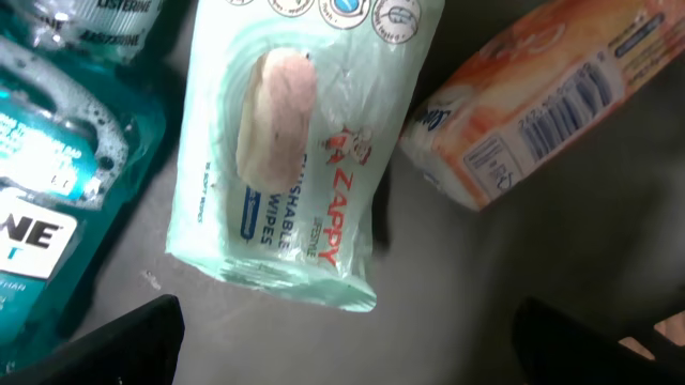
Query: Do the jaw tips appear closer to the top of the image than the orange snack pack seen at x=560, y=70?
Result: no
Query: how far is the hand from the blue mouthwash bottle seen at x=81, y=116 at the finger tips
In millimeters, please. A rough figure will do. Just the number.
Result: 91
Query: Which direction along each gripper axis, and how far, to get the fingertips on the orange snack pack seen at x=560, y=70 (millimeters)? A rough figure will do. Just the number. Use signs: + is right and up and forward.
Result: [+57, +62, +23]
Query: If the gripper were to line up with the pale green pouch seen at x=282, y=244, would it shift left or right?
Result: left
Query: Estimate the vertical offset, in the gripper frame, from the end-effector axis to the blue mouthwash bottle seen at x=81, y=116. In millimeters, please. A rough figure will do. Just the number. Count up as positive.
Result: +49
